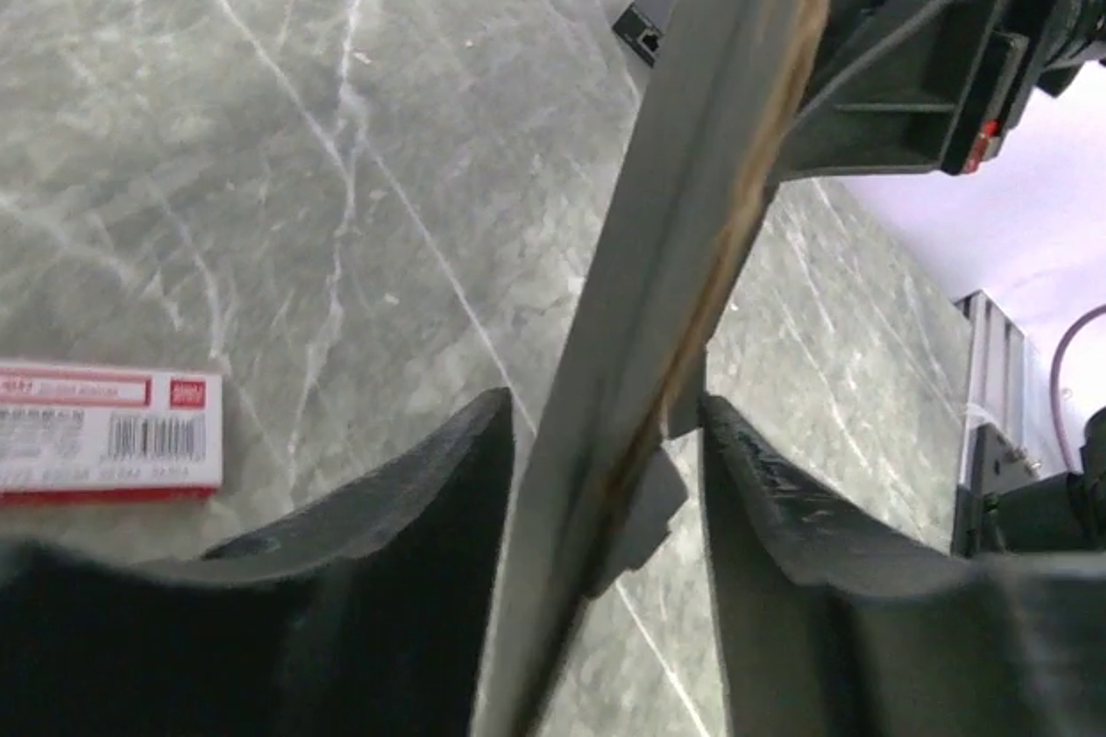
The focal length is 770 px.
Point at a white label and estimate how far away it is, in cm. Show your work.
Location: (50, 430)
Opposite edges: (72, 366), (72, 494)
Size in pixels = 494 − 366 = 128 px
Actual size ≈ 3.8 cm
Depth = focal length × actual size / size in pixels = 770 × 3.8 / 128 = 22.9 cm
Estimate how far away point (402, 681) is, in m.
0.074
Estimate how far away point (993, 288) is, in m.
0.740
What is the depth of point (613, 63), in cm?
53.3
